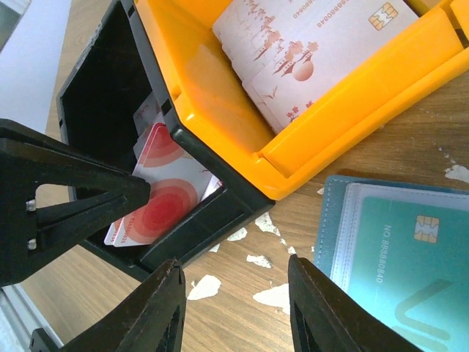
If the gripper and the small silver screw at pixel column 31, row 243 were listed in the camera's left-to-right order, would the small silver screw at pixel column 31, row 243 come first?
Answer:
Yes.
Would a leftward sideways sweep of the gripper, in the camera's view, be the direction that could clip the small silver screw at pixel column 31, row 243?
Answer:
Yes.
